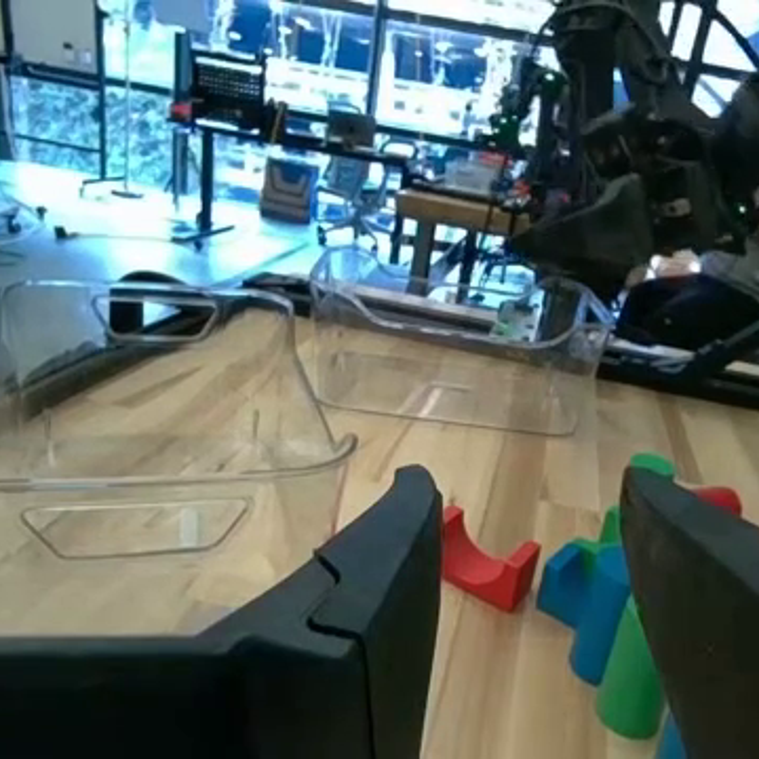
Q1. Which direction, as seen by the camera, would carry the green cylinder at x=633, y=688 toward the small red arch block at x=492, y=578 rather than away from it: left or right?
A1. left

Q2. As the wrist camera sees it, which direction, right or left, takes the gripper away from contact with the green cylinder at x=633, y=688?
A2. left

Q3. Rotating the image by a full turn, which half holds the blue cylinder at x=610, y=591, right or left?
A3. right

